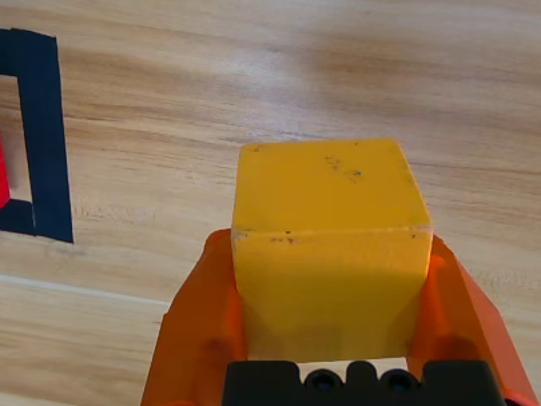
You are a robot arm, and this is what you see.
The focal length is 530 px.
Estimate the distance from the camera to the yellow cube @ (331, 239). (in centimetres)
11.0
distance camera the spot at (434, 279)
(in centimetres)
11.6
What's the range from the camera to the spot at (405, 59)? (in centimetres)
20.8
How far away does the tape @ (42, 142) sit from the point where this was shot? (in centimetres)
25.1
I want to know how far the spot at (11, 40) is from the camera. (in centimetres)
23.1
